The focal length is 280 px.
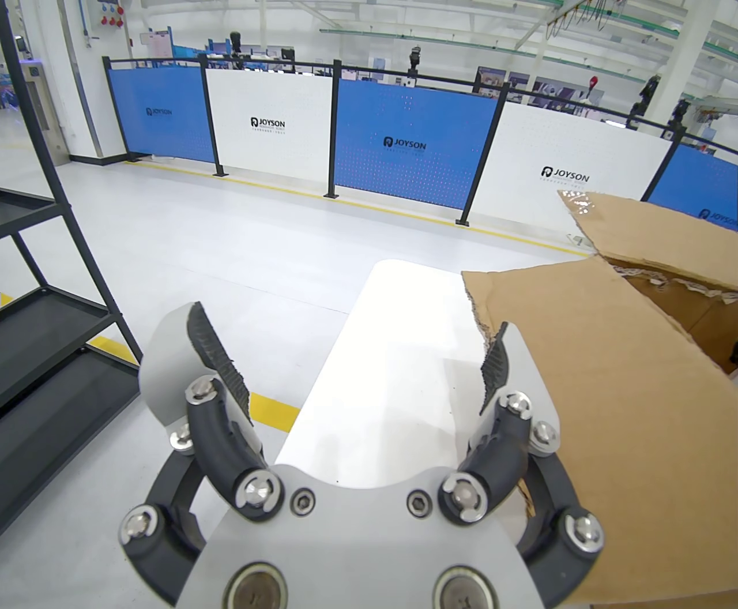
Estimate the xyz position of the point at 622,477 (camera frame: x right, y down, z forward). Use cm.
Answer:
(13.1, 8.1, 12.5)

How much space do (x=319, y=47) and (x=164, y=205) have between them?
340.5 cm

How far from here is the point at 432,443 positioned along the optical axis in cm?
24.8

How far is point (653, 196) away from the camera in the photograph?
7.310 ft

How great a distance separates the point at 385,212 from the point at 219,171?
2.073 m

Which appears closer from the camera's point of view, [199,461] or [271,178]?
[199,461]

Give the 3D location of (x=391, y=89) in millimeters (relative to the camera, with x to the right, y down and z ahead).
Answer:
(291, -1972, 2360)

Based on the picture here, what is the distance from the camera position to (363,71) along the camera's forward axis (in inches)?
94.38

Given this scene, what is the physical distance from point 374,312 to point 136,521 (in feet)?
1.121

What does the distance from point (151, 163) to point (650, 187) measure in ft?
17.550

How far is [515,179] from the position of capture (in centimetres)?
249.3

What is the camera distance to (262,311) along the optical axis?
4.626 feet

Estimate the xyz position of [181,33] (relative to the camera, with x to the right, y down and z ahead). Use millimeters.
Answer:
(-2765, -4343, 3882)

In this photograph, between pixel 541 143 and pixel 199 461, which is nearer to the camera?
pixel 199 461

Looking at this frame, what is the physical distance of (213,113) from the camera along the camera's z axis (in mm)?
2883

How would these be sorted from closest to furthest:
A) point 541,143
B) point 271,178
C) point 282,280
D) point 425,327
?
point 425,327, point 282,280, point 541,143, point 271,178

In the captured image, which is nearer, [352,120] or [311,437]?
[311,437]

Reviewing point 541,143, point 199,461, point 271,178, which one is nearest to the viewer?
point 199,461

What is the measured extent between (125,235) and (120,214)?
42.2 cm

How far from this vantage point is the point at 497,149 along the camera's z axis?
240.6cm

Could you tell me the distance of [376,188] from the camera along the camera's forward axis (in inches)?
112.93

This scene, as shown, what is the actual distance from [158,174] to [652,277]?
4.034 meters

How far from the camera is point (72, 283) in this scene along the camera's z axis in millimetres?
1420
